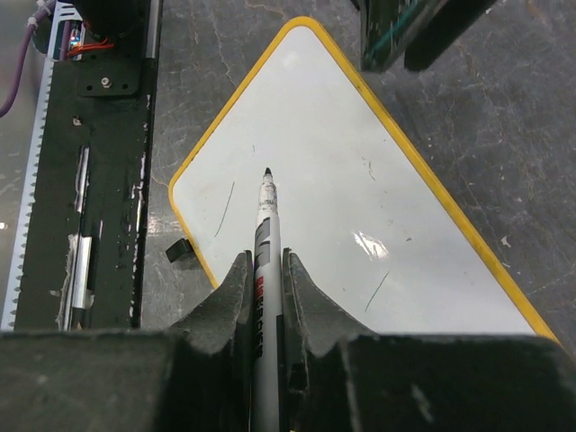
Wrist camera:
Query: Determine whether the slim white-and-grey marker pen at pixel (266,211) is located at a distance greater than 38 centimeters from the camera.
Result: No.
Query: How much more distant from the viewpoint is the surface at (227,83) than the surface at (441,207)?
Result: It's 21.0 centimeters farther away.
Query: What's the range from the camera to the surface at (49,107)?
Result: 41.8 centimeters, roughly.
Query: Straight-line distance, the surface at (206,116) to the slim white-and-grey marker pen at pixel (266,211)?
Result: 29.0 centimeters or so.
